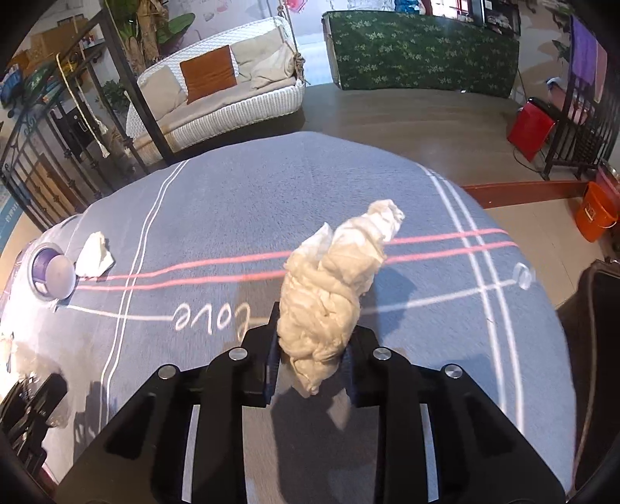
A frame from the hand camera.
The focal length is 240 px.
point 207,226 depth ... 214 mm
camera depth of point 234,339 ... 148 mm
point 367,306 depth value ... 144 mm
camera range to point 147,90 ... 1086 mm
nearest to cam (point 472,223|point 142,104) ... Point 472,223
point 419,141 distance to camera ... 1088 mm
